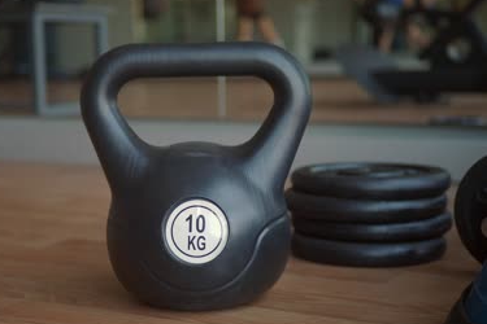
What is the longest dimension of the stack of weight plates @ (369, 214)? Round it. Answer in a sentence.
The longest measurement of the stack of weight plates @ (369, 214) is around 0.2 meters.

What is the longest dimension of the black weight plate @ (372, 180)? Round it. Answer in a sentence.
The longest measurement of the black weight plate @ (372, 180) is around 0.2 meters.

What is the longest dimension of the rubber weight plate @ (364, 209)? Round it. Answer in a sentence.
The longest measurement of the rubber weight plate @ (364, 209) is around 0.2 meters.

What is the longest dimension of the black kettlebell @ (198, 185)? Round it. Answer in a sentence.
The longest measurement of the black kettlebell @ (198, 185) is around 0.3 meters.

